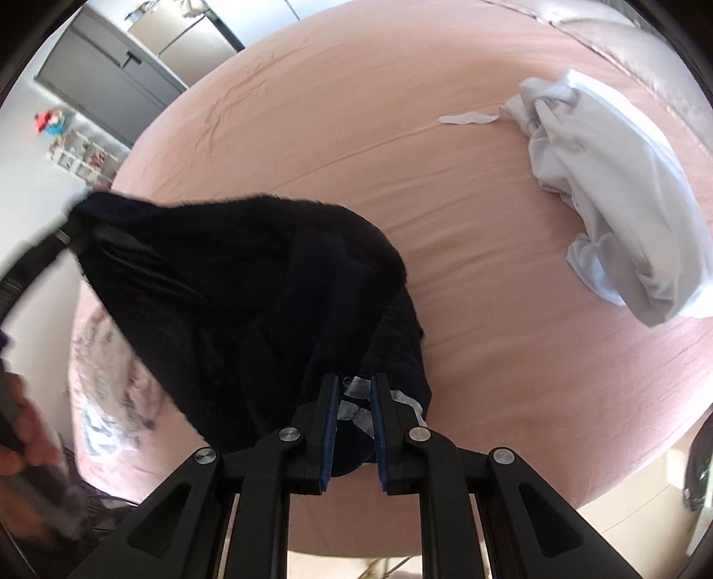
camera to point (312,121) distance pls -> 31.3 cm
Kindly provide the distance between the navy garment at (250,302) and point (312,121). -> 29.2 cm
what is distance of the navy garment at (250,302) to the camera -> 17.0 cm
